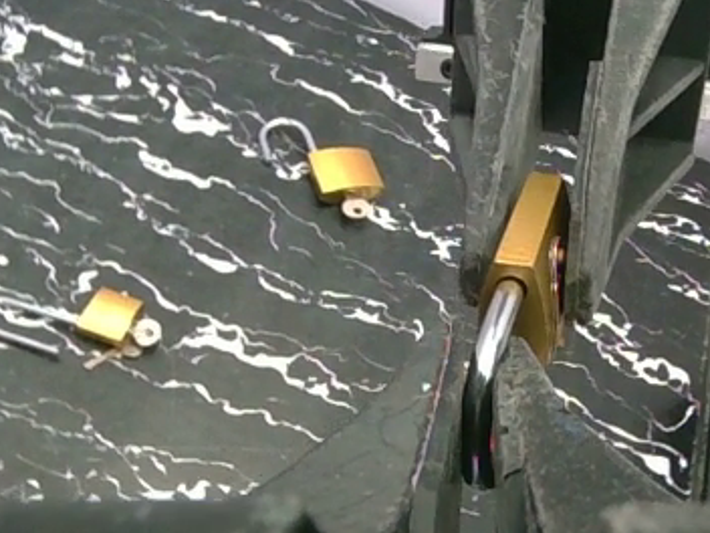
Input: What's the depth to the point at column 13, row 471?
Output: 0.465m
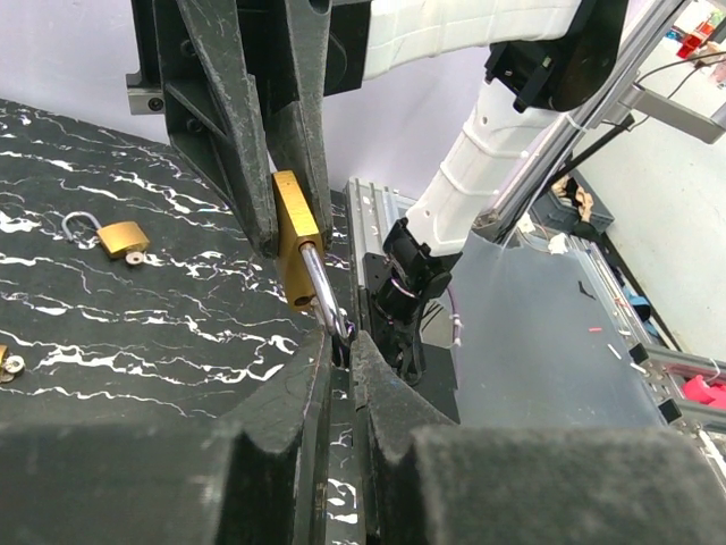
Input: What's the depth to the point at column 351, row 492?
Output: 0.484m
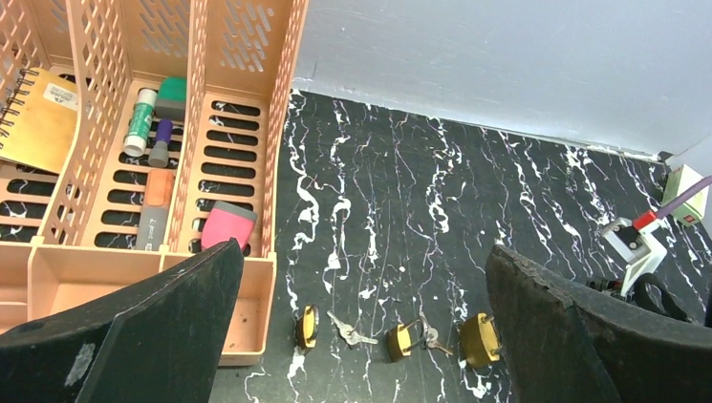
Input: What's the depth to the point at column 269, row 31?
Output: 0.443m
